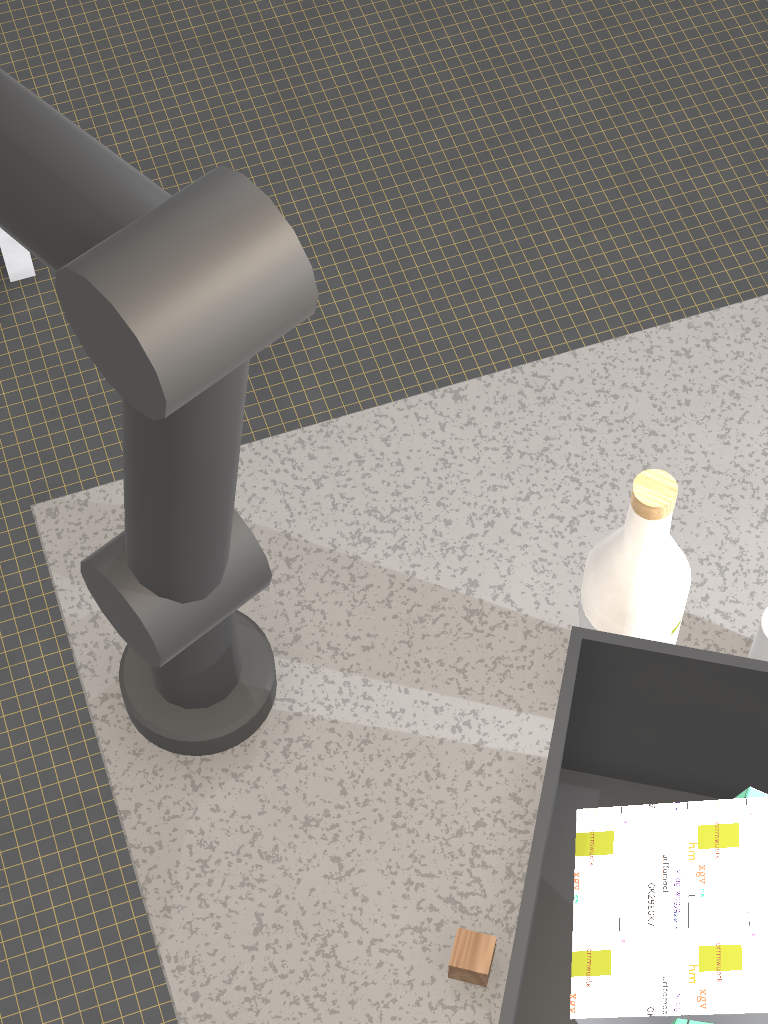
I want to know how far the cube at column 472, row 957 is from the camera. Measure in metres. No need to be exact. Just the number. 1.4
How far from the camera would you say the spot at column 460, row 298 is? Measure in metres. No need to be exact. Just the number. 2.8
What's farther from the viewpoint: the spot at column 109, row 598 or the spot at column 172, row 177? spot at column 172, row 177
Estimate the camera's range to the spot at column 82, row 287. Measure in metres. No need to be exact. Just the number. 1.0
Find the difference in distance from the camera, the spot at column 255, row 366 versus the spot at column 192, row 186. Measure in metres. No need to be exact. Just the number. 1.8
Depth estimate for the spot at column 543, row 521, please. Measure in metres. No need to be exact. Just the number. 1.6
